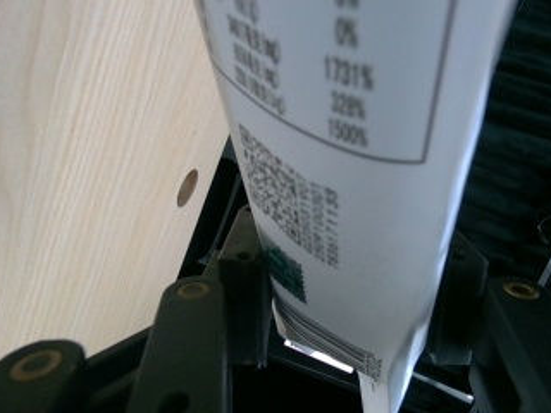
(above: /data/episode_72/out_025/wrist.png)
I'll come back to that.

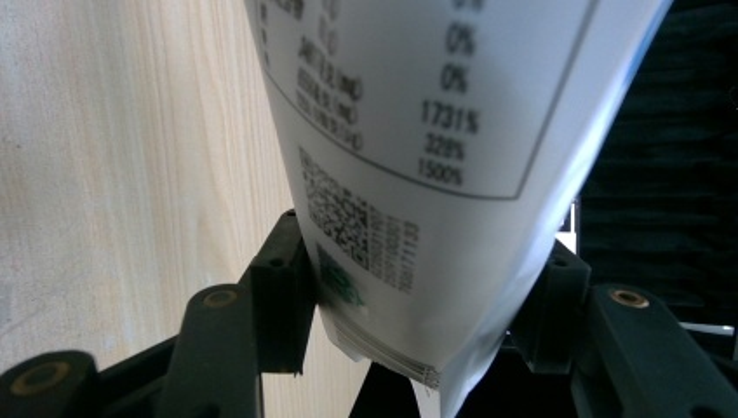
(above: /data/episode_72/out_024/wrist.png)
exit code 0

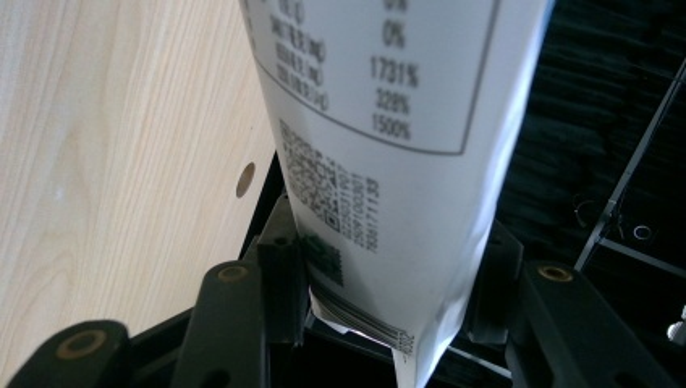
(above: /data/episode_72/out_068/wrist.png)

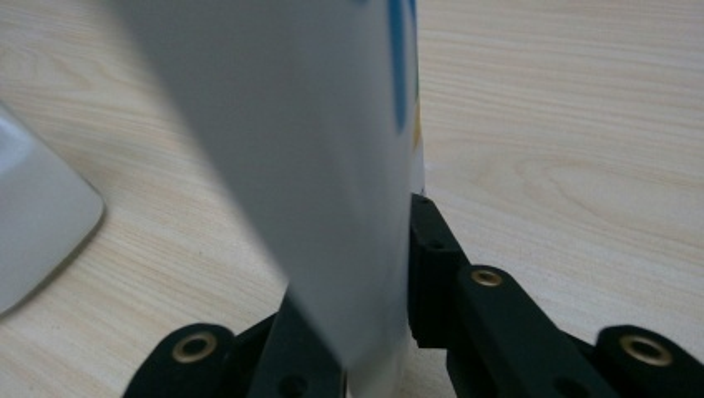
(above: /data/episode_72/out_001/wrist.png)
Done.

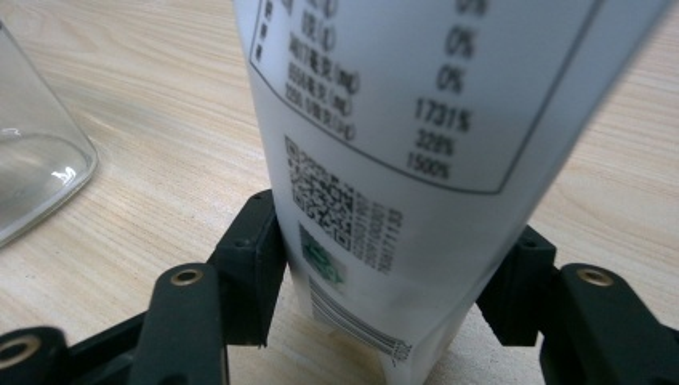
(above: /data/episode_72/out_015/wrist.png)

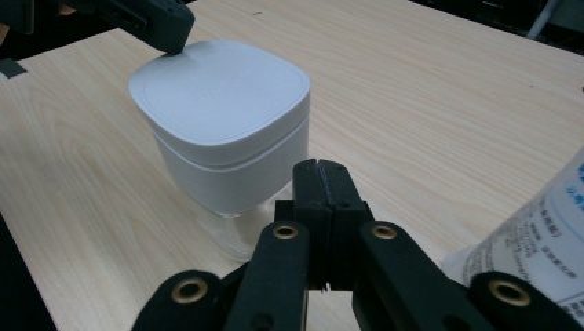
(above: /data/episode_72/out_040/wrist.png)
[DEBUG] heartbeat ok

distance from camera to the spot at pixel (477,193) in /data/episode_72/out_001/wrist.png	16.1 cm
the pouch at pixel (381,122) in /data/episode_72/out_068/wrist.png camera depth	5.1 cm
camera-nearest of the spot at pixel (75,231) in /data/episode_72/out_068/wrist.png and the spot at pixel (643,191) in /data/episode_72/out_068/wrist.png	the spot at pixel (75,231) in /data/episode_72/out_068/wrist.png
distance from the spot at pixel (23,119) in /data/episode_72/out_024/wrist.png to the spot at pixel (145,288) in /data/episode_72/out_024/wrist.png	7.9 cm
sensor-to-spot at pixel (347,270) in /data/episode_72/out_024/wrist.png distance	6.9 cm
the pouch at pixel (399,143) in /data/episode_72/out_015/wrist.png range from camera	4.3 cm
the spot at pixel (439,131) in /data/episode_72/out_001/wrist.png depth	18.5 cm
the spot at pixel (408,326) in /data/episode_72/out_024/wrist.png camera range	7.1 cm
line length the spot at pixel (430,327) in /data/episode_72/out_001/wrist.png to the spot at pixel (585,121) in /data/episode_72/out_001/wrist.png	15.9 cm
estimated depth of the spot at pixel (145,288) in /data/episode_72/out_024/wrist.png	16.5 cm
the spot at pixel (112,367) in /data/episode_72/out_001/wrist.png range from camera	12.9 cm
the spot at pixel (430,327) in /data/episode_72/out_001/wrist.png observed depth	7.9 cm
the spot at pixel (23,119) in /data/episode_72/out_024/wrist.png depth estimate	12.1 cm
